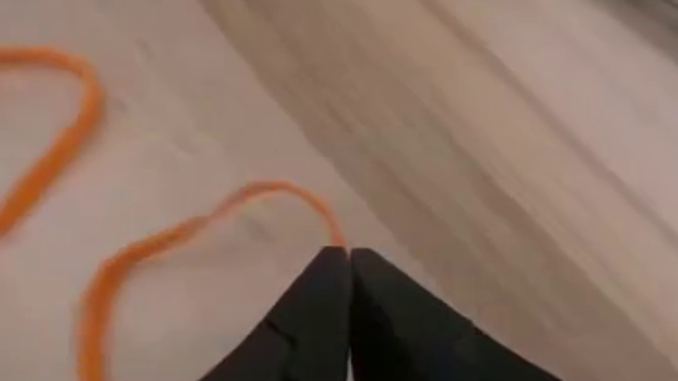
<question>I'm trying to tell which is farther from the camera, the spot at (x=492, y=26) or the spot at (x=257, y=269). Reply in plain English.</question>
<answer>Checking the spot at (x=492, y=26) against the spot at (x=257, y=269), the farther from the camera turns out to be the spot at (x=492, y=26).</answer>
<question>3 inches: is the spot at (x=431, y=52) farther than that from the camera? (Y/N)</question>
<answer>Y</answer>
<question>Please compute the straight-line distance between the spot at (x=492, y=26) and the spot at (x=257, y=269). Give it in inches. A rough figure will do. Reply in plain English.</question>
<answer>The estimated distance from the spot at (x=257, y=269) to the spot at (x=492, y=26) is 3 inches.</answer>
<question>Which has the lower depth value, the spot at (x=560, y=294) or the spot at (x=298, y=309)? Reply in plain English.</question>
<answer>Checking the spot at (x=560, y=294) against the spot at (x=298, y=309), the one with less depth is the spot at (x=298, y=309).</answer>
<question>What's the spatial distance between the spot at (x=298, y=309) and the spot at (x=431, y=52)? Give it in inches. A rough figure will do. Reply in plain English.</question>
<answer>From the spot at (x=298, y=309) to the spot at (x=431, y=52) it is 4 inches.</answer>
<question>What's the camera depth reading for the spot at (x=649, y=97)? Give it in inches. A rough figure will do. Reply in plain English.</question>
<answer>The range from the camera to the spot at (x=649, y=97) is 6 inches.</answer>
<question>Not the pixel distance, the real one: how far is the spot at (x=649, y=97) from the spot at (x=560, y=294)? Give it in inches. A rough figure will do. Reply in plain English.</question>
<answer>The Euclidean distance from the spot at (x=649, y=97) to the spot at (x=560, y=294) measures 2 inches.</answer>
